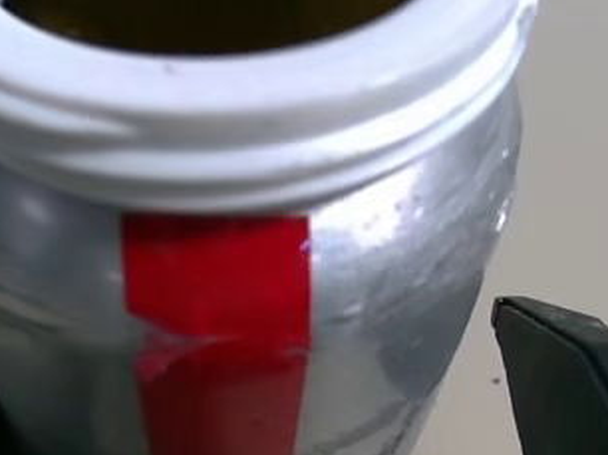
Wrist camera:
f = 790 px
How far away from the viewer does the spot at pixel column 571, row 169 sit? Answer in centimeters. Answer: Approx. 20.6 cm.
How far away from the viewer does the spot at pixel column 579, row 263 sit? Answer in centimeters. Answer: Approx. 18.6 cm.
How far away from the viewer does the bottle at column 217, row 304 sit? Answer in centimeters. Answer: Approx. 6.2 cm.
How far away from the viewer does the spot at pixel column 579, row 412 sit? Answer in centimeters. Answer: Approx. 9.4 cm.
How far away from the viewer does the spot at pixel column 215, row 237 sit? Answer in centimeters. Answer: Approx. 6.1 cm.
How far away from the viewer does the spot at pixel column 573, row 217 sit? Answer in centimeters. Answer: Approx. 19.5 cm.
